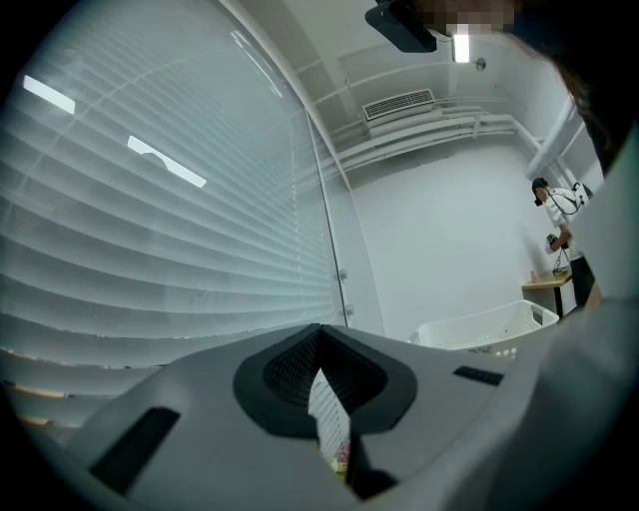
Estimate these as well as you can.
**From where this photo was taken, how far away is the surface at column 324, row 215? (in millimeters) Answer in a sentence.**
Relative to the camera, the surface at column 324, row 215 sits at a depth of 495 mm.

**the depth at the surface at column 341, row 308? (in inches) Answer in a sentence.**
The surface at column 341, row 308 appears at a camera distance of 15.4 in.

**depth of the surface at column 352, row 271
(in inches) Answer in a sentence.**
The surface at column 352, row 271 has a depth from the camera of 29.3 in.

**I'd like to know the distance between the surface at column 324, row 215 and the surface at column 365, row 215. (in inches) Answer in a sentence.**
As the crow flies, the surface at column 324, row 215 to the surface at column 365, row 215 is 61.9 in.

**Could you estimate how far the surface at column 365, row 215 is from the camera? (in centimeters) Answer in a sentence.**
Measured from the camera, the surface at column 365, row 215 is 190.6 cm away.

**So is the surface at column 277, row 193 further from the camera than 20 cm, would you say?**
yes

